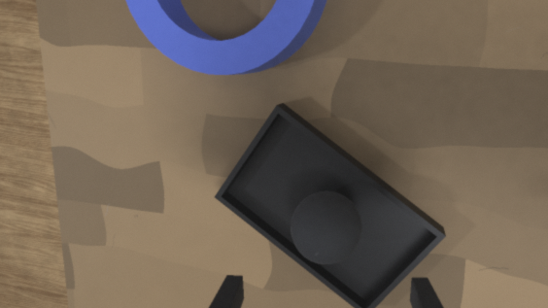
EE vertical move in image to aim at the tray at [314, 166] ... up
fingertips to the tray along approach axis (inches) ... 3.1
closer_to_gripper the surface at [383, 83] or the roll of tape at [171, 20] ... surface at [383, 83]
the tray L-R distance from jaws (inches) ... left: 0.3
